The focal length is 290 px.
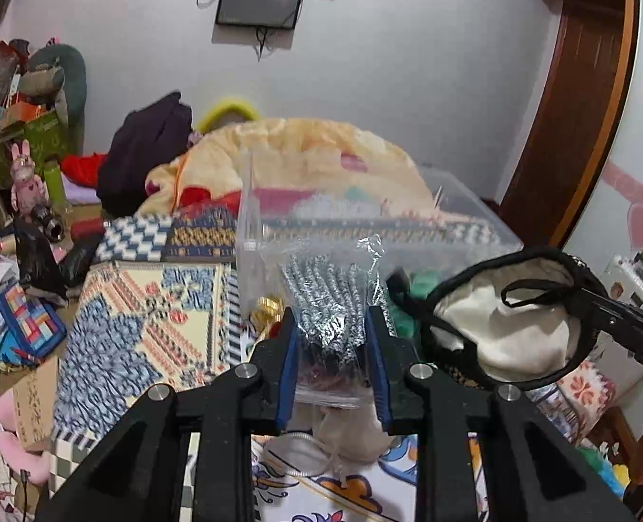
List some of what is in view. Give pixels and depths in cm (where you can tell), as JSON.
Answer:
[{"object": "clear plastic bin", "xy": [472, 224]}, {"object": "wooden door", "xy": [567, 91]}, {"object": "patterned bedspread", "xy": [143, 315], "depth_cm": 20.7}]

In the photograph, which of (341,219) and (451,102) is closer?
(341,219)

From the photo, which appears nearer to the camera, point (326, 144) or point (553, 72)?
point (326, 144)

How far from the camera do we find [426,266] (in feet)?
0.734

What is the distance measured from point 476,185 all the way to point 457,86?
87.5 cm

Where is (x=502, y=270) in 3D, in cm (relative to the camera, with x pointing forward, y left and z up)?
(16.5, -11.7, -0.8)

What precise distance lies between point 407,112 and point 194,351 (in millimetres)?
1803

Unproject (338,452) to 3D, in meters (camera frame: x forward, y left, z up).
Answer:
(0.146, -0.009, -0.113)

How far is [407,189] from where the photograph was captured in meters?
0.357

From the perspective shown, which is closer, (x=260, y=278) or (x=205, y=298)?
(x=260, y=278)

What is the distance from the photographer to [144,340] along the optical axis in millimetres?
191

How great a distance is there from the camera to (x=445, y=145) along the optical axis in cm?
179.1

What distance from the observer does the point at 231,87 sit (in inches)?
50.40

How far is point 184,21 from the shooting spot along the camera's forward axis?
967 millimetres

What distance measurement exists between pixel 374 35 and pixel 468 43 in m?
0.667

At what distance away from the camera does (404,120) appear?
161.5 centimetres

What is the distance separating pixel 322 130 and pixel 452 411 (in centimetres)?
86.3

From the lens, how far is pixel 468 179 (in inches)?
80.24
